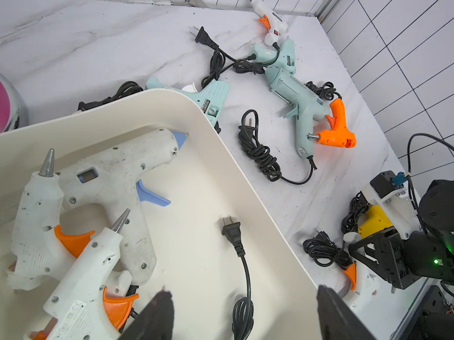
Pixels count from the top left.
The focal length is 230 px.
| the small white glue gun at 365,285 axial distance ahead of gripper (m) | 0.182 |
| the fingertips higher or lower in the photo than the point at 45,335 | higher |
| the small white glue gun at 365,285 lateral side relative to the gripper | right |
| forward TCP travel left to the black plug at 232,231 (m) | 0.186 |
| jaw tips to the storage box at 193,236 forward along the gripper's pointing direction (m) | 0.177 |
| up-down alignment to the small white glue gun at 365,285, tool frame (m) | 0.228 down |
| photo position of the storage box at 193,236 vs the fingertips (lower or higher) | higher |
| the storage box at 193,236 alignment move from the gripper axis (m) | 0.063 left, 0.129 down |
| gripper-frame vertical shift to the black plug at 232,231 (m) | 0.129 down |
